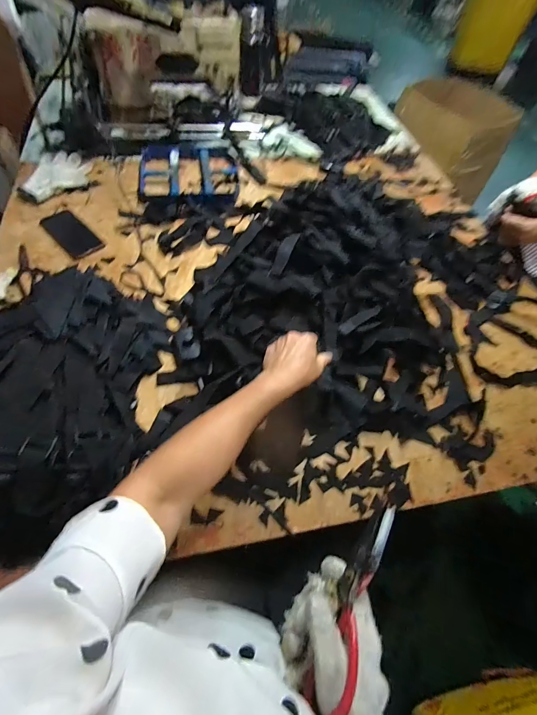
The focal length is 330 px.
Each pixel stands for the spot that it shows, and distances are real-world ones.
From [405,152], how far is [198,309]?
96.0 centimetres

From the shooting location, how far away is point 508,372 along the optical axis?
0.653 meters

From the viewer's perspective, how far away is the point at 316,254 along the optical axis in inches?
23.38

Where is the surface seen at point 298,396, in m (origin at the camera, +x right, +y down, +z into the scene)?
(0.051, 0.066, 0.562)

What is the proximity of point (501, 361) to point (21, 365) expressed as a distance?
82.6 centimetres

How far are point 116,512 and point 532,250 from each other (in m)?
1.124

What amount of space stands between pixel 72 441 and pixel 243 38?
136.9 centimetres

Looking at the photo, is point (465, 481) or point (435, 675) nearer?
point (465, 481)

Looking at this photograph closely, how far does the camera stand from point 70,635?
18.8cm

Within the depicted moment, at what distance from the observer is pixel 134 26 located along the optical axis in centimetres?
90.2

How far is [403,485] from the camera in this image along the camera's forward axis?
53.0 centimetres

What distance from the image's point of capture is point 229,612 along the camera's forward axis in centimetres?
42.0

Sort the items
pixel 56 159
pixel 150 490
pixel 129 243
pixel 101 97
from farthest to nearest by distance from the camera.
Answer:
pixel 101 97
pixel 56 159
pixel 129 243
pixel 150 490

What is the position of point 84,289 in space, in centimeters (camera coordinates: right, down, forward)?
(-28.8, -10.6, 51.9)

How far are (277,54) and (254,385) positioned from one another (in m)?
2.310

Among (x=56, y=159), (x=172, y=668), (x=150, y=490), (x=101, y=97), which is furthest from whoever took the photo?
(x=101, y=97)

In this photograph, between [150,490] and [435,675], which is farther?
[435,675]

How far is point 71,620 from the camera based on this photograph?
19.3 cm

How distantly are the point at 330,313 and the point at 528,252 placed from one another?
0.702 meters

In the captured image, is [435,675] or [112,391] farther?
[435,675]

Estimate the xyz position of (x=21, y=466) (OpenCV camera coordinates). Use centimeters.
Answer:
(-28.8, 12.7, 38.7)

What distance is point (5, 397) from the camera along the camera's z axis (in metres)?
0.409

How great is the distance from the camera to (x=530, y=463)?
22.56 inches
